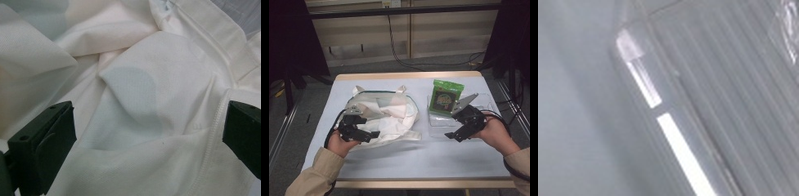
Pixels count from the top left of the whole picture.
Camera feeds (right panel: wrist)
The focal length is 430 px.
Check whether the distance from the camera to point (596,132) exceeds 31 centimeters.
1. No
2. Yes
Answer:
1
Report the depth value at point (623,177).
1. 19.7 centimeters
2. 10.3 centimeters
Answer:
1
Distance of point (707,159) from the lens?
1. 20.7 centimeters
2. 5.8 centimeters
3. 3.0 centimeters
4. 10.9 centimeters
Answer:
1
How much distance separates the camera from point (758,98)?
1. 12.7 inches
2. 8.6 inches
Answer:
2
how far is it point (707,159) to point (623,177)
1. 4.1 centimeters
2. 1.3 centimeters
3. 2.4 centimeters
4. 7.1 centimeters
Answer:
1
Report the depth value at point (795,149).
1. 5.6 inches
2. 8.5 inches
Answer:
2
